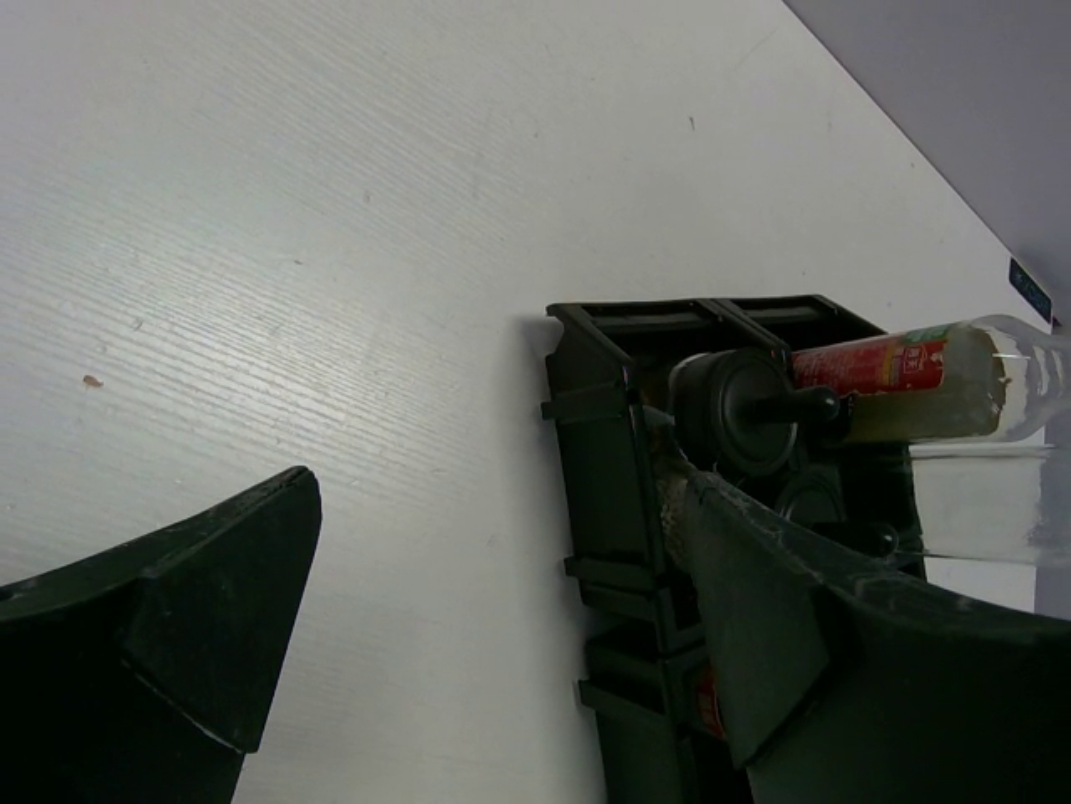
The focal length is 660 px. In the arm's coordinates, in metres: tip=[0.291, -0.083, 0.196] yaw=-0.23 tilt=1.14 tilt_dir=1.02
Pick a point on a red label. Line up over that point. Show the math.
Red label: at (906, 360)
Going straight down, the gripper lands at: (288, 495)
Offset right in the picture ≈ 0.268 m
Offset up in the picture ≈ 0.071 m
Picture right, in the arm's axes = (cos(yaw), sin(yaw)) = (cos(-0.23), sin(-0.23)) = (0.974, -0.228)
Picture up, in the arm's axes = (-sin(yaw), cos(yaw)) = (0.228, 0.974)
Move = offset right * picture right + offset up * picture up = 0.268 * (0.974, -0.228) + 0.071 * (0.228, 0.974) = (0.277, 0.008) m
New position = tip + move = (0.291, -0.083) + (0.277, 0.008) = (0.568, -0.075) m
Distance to move = sqrt(0.277^2 + 0.008^2) = 0.277 m
Lined up to begin with (within 0.02 m)? 0.277 >= 0.02, so no
